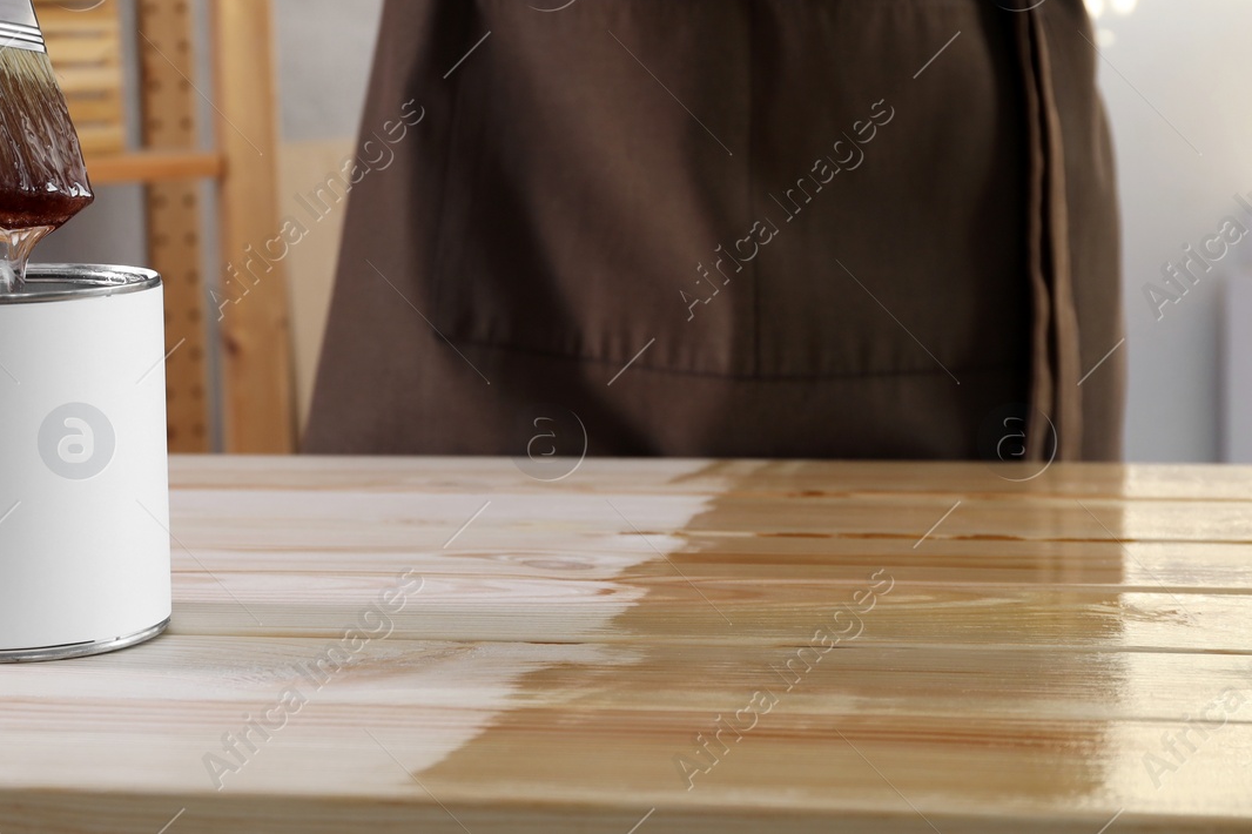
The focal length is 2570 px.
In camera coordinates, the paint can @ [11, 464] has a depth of 32.1in.
